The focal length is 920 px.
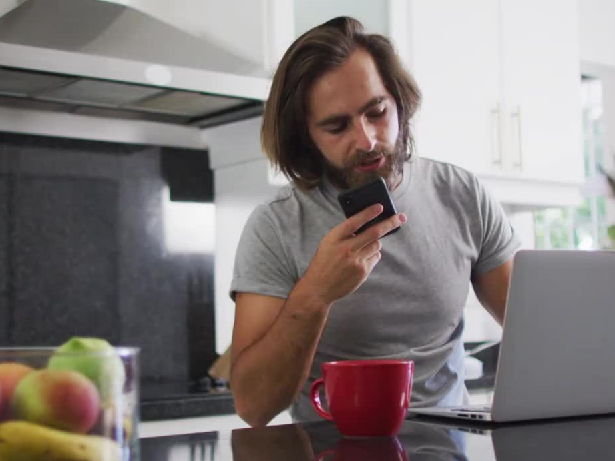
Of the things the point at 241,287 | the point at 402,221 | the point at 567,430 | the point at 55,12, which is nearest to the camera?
the point at 567,430

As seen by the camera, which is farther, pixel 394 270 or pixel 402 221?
pixel 394 270

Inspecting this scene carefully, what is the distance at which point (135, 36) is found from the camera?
2.22m

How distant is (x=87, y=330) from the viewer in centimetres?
233

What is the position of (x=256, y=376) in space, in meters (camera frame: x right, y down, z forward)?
(-0.08, 0.22, 1.38)

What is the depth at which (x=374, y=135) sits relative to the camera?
1.51m

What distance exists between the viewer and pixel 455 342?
154 centimetres

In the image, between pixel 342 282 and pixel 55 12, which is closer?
pixel 342 282

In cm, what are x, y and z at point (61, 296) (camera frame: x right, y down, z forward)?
(-61, 16, 229)

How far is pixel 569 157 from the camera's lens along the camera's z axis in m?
2.98

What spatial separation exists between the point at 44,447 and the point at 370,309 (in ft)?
3.27

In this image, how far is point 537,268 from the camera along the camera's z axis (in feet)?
3.30

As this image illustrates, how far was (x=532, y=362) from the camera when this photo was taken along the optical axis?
103 cm

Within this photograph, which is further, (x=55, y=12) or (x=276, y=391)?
(x=55, y=12)

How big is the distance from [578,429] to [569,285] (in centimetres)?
16

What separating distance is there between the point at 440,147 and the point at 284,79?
3.58 ft

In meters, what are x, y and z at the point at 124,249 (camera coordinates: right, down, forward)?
(-0.48, 0.05, 2.40)

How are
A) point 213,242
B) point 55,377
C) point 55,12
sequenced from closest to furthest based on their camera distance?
point 55,377 → point 55,12 → point 213,242

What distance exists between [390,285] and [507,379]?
507 millimetres

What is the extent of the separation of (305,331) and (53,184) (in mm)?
1199

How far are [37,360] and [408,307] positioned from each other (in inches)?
40.0

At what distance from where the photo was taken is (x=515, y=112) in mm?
2835

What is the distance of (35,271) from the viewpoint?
2256mm
